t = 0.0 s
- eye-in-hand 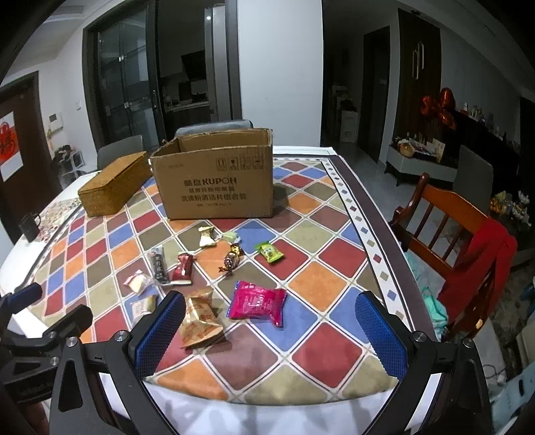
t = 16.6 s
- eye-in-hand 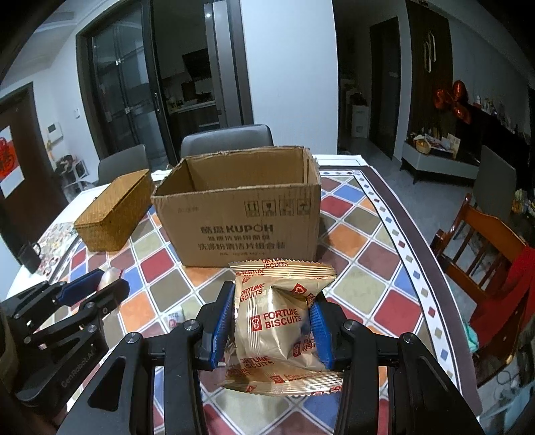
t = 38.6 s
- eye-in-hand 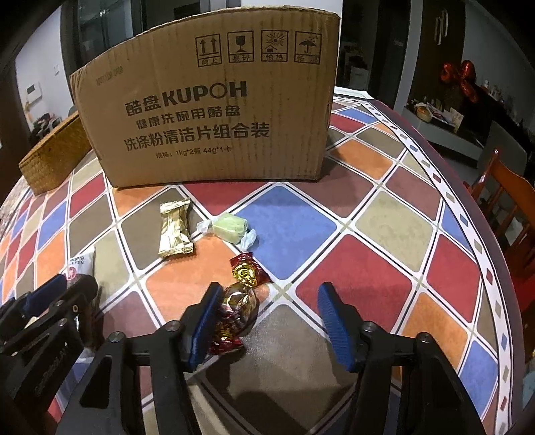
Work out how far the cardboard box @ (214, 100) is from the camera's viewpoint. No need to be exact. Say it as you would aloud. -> One hundred twenty-three millimetres
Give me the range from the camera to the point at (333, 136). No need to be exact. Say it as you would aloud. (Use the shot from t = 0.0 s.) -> Three thousand three hundred forty-eight millimetres
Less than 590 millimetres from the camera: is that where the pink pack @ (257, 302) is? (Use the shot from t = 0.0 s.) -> Yes
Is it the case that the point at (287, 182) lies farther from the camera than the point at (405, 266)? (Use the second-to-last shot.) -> Yes
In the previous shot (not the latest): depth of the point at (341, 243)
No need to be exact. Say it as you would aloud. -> Three hundred sixty-five millimetres
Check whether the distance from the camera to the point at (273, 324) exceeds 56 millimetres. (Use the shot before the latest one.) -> Yes
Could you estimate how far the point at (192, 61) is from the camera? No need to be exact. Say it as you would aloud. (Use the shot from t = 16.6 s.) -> Two thousand four hundred thirty millimetres
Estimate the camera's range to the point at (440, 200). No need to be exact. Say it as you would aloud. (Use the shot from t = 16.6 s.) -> One thousand six hundred forty-seven millimetres
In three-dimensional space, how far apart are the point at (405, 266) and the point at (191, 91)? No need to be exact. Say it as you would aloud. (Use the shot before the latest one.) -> Four thousand twenty-six millimetres
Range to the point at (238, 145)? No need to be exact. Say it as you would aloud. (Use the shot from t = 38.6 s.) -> One hundred fifty-six millimetres
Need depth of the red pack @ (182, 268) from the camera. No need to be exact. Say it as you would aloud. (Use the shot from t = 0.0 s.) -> Two hundred ninety-eight millimetres
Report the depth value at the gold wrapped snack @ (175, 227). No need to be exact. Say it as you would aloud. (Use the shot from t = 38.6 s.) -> One hundred forty-five millimetres
